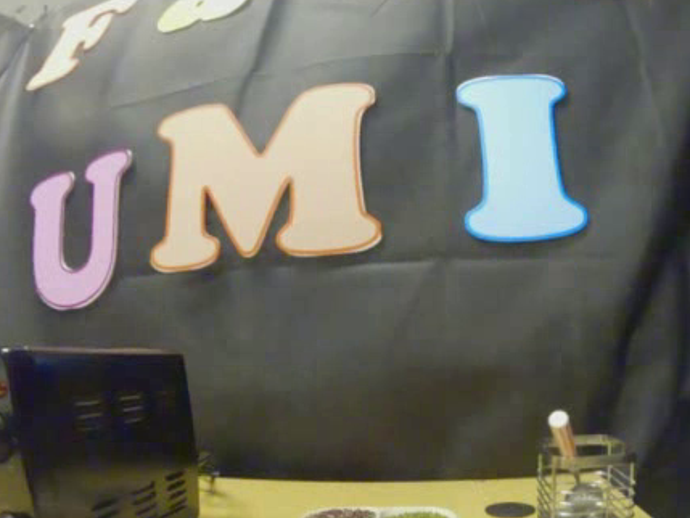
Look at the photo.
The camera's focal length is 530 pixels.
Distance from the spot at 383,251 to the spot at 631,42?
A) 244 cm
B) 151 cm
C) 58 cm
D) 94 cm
C)
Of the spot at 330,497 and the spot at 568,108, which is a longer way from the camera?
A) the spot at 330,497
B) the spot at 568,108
B)
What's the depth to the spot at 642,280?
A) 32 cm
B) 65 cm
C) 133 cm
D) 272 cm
B)
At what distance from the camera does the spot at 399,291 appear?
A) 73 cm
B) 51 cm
A)
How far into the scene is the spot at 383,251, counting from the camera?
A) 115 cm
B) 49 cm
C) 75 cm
C)
